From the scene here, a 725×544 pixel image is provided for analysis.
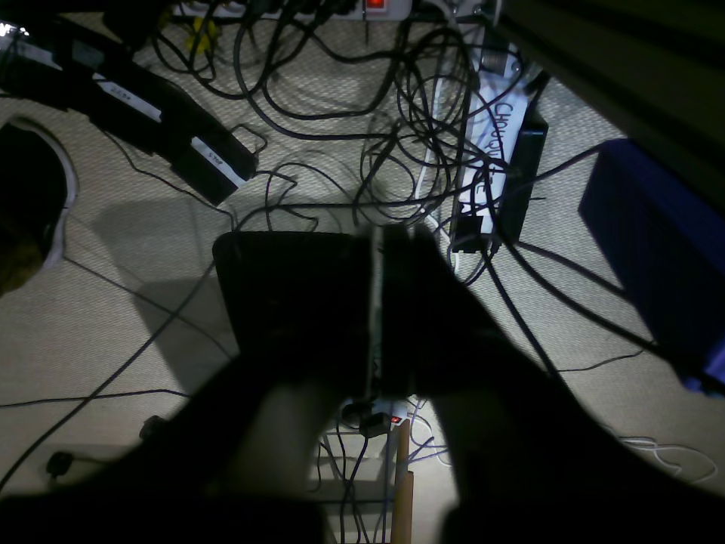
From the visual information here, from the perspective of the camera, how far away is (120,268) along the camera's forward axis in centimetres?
88.6

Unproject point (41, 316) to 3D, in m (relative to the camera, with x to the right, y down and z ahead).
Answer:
(-0.732, 0.102, 0.992)

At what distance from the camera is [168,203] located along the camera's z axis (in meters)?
0.784

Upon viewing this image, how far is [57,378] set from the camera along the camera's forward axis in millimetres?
1133

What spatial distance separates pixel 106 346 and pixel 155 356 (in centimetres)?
11.7

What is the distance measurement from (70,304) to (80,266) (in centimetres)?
12.8

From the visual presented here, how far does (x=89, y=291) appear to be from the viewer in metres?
0.923

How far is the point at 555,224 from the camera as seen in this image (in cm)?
74.8

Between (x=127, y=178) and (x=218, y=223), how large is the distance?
0.169 meters

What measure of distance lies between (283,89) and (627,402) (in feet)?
3.631

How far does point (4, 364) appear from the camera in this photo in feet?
3.699

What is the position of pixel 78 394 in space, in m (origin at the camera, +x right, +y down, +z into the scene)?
(-0.774, 0.337, 1.175)

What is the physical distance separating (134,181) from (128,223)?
0.313 feet

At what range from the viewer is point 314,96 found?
0.641 metres

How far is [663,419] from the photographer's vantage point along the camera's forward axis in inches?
41.52

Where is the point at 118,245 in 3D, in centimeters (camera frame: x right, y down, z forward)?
(-48.2, -5.1, 85.3)

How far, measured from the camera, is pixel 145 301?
3.050 ft
